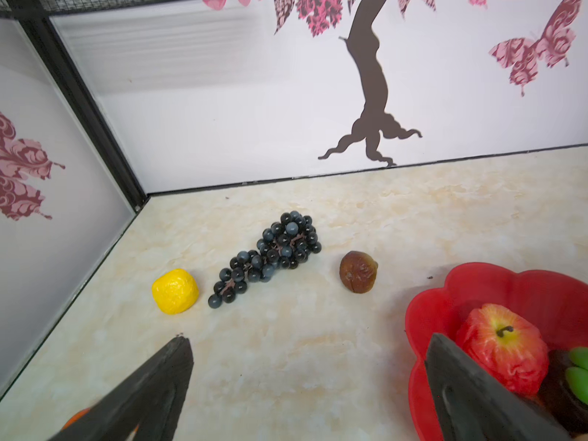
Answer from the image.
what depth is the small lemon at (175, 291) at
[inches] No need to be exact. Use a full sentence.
From the lens, the small lemon at (175, 291) is about 13 in away.

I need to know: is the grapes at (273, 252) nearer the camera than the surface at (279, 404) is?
No

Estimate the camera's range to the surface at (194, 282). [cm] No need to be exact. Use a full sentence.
The distance from the camera to the surface at (194, 282) is 35 cm.

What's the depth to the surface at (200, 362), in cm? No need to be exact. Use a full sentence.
Measured from the camera, the surface at (200, 362) is 30 cm away.

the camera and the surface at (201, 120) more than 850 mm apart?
No

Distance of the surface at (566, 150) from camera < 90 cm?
Yes

